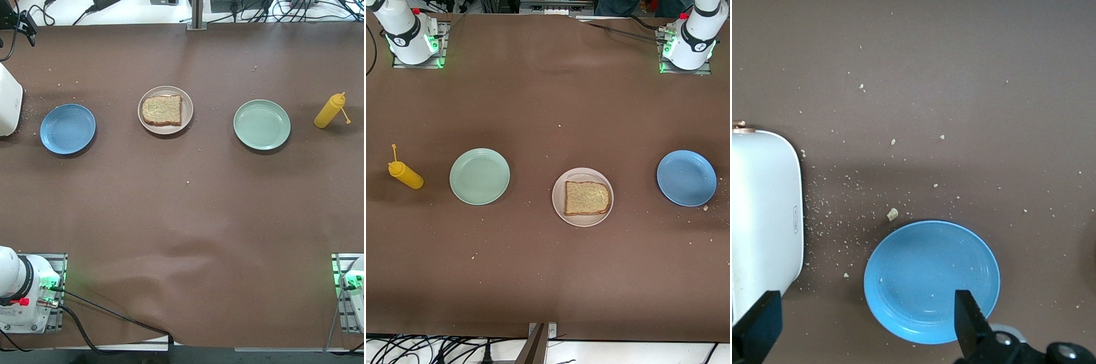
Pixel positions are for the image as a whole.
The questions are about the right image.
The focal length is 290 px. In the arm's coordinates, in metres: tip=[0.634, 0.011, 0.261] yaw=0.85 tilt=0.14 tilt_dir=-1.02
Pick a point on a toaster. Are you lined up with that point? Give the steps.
Toaster: at (757, 197)
Spot straight below the gripper: (887, 188)
Gap right in the image ~ -0.124 m
Gap up in the image ~ 0.024 m (measured in the arm's xy plane; from this camera angle, the point appears below the landing spot)
Image right, in the arm's axes = (cos(yaw), sin(yaw)) = (cos(0.85), sin(0.85)) = (0.660, 0.751)
Image up, in the arm's axes = (-sin(yaw), cos(yaw)) = (-0.751, 0.660)
Move = gap right * image right + gap up * image up = -0.124 * (0.660, 0.751) + 0.024 * (-0.751, 0.660) = (-0.100, -0.077) m
Target = tip + move = (0.634, 0.011) + (-0.100, -0.077) = (0.534, -0.066) m
Distance to move = sqrt((-0.100)**2 + (-0.077)**2) = 0.126 m
Lined up (within 0.02 m)? 0.126 >= 0.02, so no
